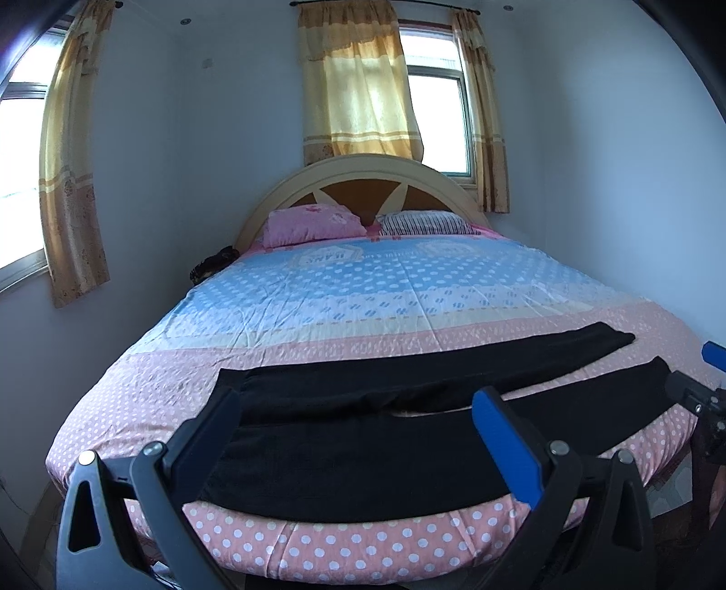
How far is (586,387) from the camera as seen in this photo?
1.041ft

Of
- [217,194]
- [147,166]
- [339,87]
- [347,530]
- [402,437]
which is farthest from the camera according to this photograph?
[217,194]

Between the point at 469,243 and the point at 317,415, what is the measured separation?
4.241 ft

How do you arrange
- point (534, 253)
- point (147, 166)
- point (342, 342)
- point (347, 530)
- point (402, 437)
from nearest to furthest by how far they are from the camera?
point (347, 530) < point (402, 437) < point (342, 342) < point (534, 253) < point (147, 166)

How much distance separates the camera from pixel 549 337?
474 mm

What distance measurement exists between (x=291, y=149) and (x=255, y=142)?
0.297 m

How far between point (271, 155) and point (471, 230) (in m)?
1.519

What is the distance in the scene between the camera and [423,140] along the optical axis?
1.847 m

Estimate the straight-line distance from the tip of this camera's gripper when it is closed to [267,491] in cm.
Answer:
22.9

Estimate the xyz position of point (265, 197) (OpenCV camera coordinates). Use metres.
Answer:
(-0.656, -0.830, 1.849)

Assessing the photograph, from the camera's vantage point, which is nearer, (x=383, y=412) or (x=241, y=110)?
(x=383, y=412)

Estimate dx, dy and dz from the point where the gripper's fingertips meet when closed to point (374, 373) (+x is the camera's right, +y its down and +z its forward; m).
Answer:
(0.032, 0.069, 0.317)

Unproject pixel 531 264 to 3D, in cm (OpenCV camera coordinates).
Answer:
(73.1, -18.8, 97.5)

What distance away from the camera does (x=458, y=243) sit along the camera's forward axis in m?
1.355

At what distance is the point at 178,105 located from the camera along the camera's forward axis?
1485mm

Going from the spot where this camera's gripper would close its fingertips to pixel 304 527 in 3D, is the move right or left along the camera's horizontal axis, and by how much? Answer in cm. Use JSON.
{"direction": "left", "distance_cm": 5.1}

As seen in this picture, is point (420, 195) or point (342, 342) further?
point (420, 195)

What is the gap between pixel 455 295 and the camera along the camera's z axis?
729mm

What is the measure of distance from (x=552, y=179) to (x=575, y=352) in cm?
217.6

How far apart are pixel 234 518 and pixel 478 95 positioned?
2577 mm

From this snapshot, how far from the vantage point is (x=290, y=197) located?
1.860m

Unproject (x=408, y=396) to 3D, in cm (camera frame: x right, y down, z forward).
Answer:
(7.2, 11.7, 36.0)

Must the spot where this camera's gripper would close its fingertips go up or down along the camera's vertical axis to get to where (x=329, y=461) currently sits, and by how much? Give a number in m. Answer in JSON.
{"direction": "down", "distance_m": 0.143}

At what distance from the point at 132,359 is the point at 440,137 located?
2361 millimetres

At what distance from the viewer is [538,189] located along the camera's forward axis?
1.868 m

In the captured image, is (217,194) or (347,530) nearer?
(347,530)

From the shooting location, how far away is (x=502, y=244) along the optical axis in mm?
1336
